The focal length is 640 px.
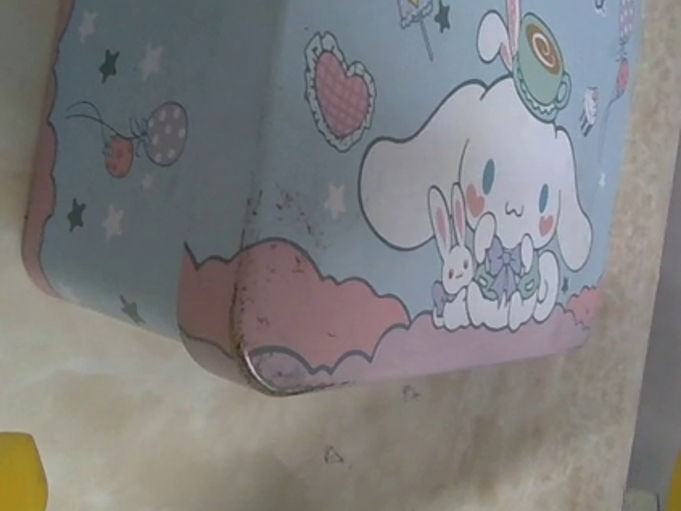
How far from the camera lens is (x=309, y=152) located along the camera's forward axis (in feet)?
0.33

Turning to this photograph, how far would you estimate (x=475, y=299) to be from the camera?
0.15 m

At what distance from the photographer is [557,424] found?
17.27 inches

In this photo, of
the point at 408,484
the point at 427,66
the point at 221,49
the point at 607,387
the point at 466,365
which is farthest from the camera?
the point at 607,387

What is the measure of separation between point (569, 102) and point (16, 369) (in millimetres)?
159

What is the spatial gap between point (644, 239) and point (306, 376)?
531mm

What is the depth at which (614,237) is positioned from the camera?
1.585ft

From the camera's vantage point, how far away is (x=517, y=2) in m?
0.14

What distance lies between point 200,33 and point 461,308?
0.268 ft

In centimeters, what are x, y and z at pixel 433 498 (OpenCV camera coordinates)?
(4.6, 11.8, 30.9)

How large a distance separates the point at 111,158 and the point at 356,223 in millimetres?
48

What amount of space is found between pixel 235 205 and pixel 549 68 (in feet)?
0.35

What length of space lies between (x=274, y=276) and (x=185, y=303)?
0.01 meters

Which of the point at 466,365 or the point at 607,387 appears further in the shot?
the point at 607,387

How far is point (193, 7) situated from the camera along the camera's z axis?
0.349 feet

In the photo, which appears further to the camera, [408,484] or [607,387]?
[607,387]

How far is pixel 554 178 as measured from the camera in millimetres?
179

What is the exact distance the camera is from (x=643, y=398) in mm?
682

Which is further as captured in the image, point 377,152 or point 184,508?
point 184,508

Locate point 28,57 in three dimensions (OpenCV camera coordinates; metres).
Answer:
(-0.068, -0.043, 0.137)

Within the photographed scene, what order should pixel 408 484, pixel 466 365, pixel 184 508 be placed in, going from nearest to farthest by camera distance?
pixel 466 365 → pixel 184 508 → pixel 408 484

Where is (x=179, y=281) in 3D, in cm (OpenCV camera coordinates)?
(-2.6, 0.4, 10.2)

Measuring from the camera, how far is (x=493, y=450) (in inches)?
14.03
